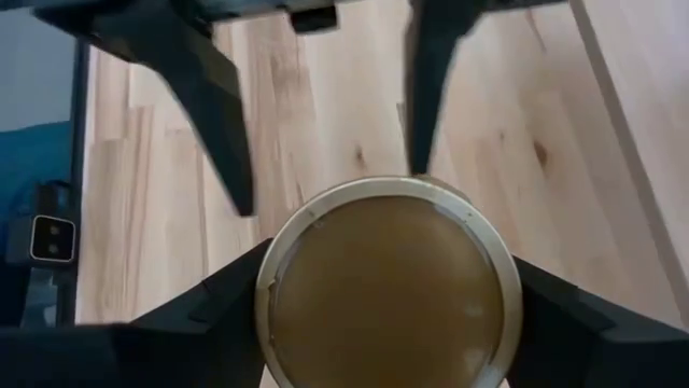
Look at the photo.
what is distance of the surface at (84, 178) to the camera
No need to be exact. around 0.39 m
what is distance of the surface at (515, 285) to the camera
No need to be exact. around 0.08 m
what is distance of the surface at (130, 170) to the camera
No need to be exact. around 0.39 m
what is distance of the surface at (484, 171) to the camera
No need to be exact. around 0.36 m
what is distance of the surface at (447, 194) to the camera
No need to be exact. around 0.08 m
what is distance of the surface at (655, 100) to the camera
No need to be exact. around 0.21 m
